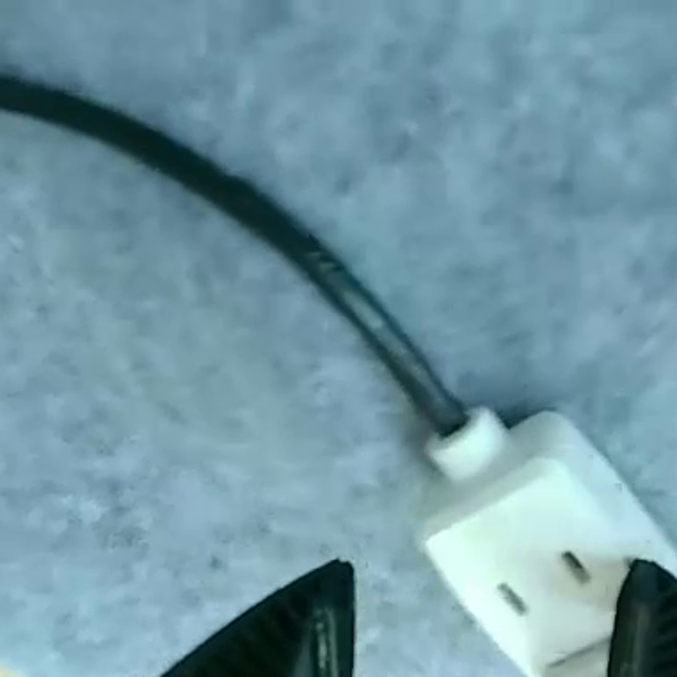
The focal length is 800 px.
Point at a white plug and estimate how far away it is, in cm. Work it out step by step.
Position in the image: (533, 532)
Edge pixels: (492, 638), (649, 518)
Apparent size = √((649 - 492)² + (638 - 518)²) = 198 px
Actual size ≈ 3.1 cm
Depth = focal length · actual size / apparent size = 800 · 3.1 / 198 = 12.5 cm
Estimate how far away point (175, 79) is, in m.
0.109
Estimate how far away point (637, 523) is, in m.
0.124
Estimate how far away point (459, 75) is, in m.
0.101
